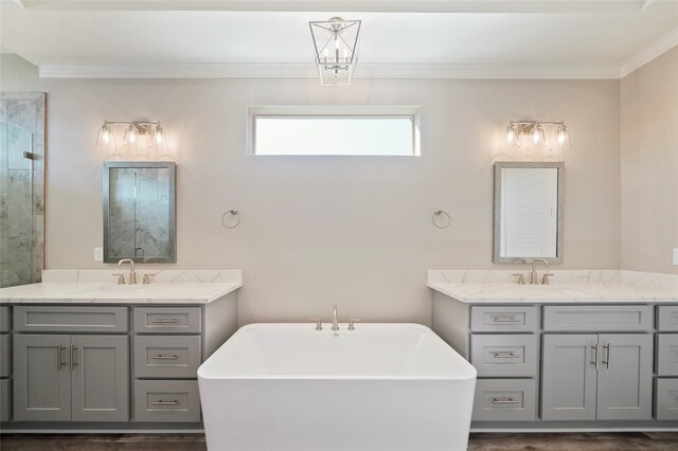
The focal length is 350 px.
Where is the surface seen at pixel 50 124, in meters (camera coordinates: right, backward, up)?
(-2.31, -2.82, 0.81)

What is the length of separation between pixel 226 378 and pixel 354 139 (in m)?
2.02

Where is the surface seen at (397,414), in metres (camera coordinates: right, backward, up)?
(0.29, -1.72, -0.93)

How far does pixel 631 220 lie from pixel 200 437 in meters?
3.47

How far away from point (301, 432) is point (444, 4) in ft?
8.18

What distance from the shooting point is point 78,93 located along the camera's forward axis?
282 cm

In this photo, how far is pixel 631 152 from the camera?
275 cm

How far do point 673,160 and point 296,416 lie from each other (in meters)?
2.97

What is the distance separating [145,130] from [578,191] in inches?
137

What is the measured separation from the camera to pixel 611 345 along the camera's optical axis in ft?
7.16

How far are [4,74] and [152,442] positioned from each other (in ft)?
9.95

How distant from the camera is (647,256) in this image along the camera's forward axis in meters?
2.61

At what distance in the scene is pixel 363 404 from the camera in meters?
1.72

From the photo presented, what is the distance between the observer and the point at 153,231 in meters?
2.79

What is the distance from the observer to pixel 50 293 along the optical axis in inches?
90.6

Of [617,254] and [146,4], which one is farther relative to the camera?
[617,254]

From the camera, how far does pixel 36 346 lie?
2188 mm

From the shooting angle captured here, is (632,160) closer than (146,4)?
No

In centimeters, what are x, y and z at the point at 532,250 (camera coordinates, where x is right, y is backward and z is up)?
(154, -281, -20)

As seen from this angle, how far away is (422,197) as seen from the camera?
2811 mm

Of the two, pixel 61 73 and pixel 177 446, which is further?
pixel 61 73
